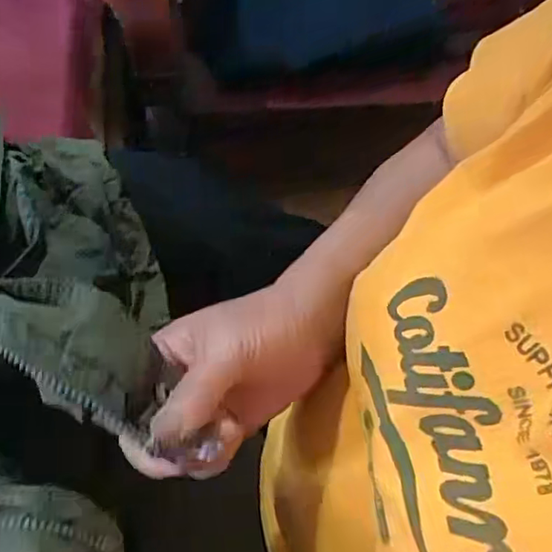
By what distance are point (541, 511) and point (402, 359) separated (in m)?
0.08

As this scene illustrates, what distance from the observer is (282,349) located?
32.0cm

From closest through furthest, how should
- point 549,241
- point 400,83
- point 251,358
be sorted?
point 549,241 < point 251,358 < point 400,83

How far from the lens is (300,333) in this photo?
32.5cm

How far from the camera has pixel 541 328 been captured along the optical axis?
0.25 metres

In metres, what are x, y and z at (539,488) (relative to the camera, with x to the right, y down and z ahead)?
(0.095, 0.077, 0.237)

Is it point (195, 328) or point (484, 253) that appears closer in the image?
point (484, 253)

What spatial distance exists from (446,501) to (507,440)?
36mm

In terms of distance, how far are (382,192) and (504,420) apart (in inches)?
7.75

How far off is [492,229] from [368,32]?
1.846 ft

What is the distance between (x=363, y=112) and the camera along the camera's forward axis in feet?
2.33

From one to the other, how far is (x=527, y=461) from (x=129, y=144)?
496 millimetres

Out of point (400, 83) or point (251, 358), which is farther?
point (400, 83)

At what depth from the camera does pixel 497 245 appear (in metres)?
0.26

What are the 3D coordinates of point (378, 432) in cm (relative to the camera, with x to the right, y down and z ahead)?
(4.7, 7.3, 29.0)

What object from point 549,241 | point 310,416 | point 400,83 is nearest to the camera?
point 549,241

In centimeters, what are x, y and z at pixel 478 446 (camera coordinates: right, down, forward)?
(8.2, 7.0, 26.2)

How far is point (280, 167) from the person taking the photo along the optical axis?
0.70 metres

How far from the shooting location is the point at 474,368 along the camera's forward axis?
0.855ft

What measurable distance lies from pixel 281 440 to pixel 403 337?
13.5 cm

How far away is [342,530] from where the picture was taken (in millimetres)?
322

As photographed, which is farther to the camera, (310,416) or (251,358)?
(310,416)

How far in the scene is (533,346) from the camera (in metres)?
0.25
